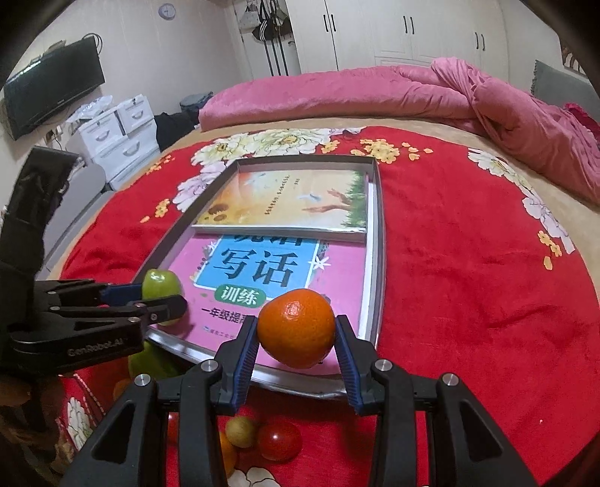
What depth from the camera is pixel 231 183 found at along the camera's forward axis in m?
0.330

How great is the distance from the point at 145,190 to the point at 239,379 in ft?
1.588

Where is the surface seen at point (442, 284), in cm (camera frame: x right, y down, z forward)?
(12.4, 1.9, 16.8)

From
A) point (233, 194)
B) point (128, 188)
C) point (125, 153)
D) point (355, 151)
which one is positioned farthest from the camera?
point (125, 153)

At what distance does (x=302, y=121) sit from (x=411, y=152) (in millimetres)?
369

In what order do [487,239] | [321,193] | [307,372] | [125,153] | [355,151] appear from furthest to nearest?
[125,153] → [355,151] → [321,193] → [487,239] → [307,372]

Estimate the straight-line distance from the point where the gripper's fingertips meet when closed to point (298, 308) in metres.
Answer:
0.029

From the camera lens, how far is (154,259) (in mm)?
217

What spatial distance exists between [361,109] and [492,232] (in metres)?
0.519

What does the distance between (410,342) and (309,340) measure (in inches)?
3.64

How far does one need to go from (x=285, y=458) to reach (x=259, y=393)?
52 millimetres

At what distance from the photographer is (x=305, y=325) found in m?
0.100

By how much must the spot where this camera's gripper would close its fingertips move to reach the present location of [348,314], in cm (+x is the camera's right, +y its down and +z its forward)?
(3.9, 0.4, 4.3)

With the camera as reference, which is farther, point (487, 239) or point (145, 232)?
point (145, 232)

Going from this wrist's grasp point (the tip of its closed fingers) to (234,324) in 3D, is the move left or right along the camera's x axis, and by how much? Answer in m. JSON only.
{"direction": "left", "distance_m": 0.052}

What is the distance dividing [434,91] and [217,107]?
707 millimetres

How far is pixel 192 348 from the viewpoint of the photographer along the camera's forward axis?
6.12 inches

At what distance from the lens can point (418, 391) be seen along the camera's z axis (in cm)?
6.4

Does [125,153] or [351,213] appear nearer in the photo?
[351,213]

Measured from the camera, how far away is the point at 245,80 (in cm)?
247.8

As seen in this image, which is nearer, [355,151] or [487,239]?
[487,239]

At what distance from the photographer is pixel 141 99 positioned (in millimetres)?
947

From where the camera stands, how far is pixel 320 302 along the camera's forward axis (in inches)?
4.33

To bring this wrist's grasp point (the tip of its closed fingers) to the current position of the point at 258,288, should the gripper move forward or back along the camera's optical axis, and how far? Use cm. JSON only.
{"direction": "forward", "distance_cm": 7.1}

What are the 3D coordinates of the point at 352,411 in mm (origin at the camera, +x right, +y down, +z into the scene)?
(36, 97, 123)

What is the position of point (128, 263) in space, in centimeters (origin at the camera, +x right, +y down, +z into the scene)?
(-24.7, 0.3, 27.0)

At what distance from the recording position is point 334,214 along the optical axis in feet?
0.776
